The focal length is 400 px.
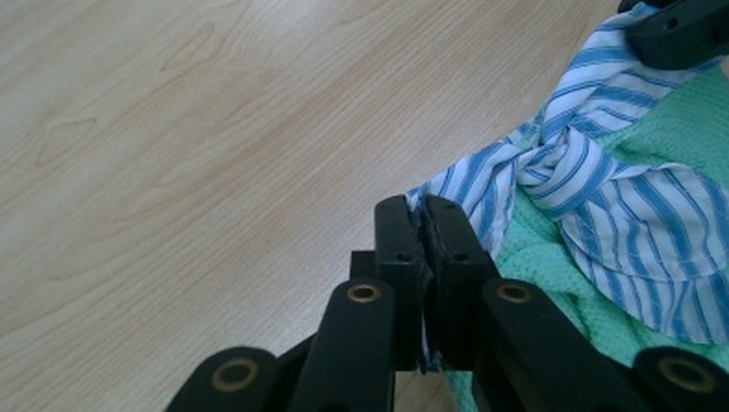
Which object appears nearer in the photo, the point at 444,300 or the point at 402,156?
the point at 444,300

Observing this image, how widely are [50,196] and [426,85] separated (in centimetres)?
17.3

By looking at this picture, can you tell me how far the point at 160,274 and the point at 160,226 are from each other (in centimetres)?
2.0

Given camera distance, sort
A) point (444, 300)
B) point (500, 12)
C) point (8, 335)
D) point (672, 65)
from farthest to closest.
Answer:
point (500, 12) → point (8, 335) → point (672, 65) → point (444, 300)

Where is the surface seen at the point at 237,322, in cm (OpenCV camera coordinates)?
(-4.8, 4.4, 15.2)

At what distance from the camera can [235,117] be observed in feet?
0.608

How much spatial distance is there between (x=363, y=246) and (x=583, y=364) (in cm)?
11.2

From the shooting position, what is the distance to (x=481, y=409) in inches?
2.79

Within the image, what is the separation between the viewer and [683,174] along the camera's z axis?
0.135 metres

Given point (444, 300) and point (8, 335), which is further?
point (8, 335)

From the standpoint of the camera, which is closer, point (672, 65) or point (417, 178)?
point (672, 65)

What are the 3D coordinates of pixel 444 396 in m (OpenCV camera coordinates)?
(0.028, 0.067, 0.139)

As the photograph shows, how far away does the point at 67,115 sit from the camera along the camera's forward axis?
0.623 ft

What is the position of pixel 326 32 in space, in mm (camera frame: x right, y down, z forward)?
(-19, -87, 201)

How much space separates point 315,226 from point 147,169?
8.1 centimetres

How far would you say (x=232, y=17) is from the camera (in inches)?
8.16

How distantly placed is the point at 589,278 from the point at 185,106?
0.182 meters

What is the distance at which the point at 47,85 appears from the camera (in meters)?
0.197

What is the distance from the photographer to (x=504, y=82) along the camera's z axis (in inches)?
7.28

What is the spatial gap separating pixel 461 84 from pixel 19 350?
0.687 ft

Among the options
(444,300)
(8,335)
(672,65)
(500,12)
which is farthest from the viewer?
(500,12)

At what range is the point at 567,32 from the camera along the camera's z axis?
7.62 inches

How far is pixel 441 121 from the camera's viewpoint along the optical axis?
17.9cm
